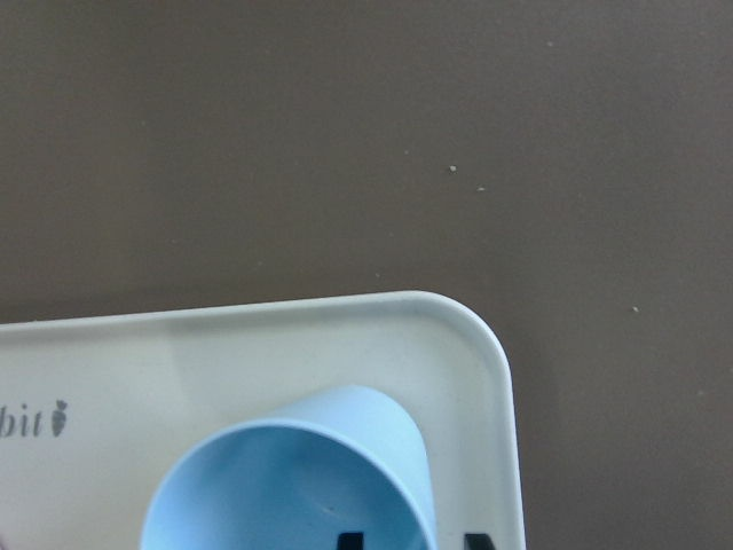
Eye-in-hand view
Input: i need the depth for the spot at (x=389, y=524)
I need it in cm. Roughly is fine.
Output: 21 cm
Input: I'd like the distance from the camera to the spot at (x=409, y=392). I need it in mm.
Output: 207 mm
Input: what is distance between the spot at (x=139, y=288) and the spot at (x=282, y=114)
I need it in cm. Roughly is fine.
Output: 10 cm
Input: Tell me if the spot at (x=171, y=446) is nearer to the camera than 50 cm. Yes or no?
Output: yes
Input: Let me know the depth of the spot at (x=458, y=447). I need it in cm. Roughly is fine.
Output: 21 cm
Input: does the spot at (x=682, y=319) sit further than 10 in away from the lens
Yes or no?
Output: no
